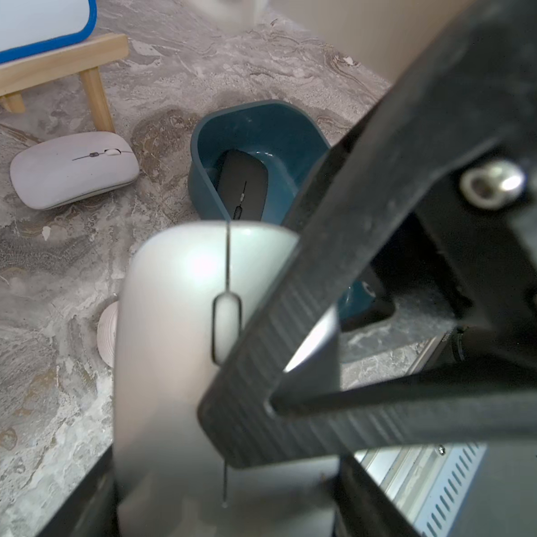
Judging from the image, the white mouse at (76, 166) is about 0.105 m long.
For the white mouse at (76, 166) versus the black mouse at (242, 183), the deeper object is the black mouse.
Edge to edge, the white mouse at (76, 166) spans 0.056 m.
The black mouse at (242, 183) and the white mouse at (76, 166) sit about 0.161 m from each other.
